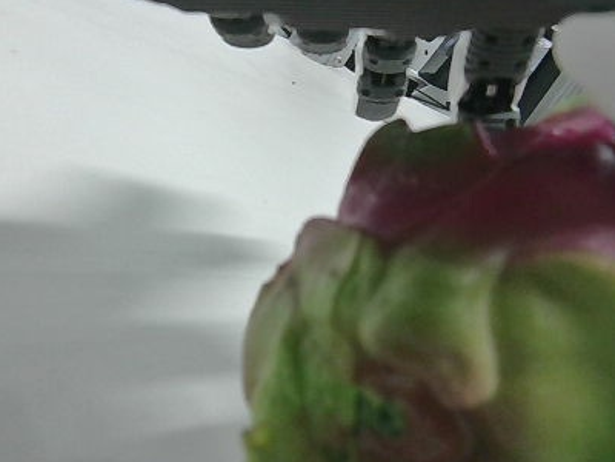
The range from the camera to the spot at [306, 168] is 0.452 meters.
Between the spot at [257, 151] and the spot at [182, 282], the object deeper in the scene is the spot at [257, 151].
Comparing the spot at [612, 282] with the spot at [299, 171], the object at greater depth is the spot at [299, 171].
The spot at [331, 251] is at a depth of 0.102 meters.
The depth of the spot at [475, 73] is 0.191 meters.
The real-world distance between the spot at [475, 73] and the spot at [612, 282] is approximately 0.121 meters.
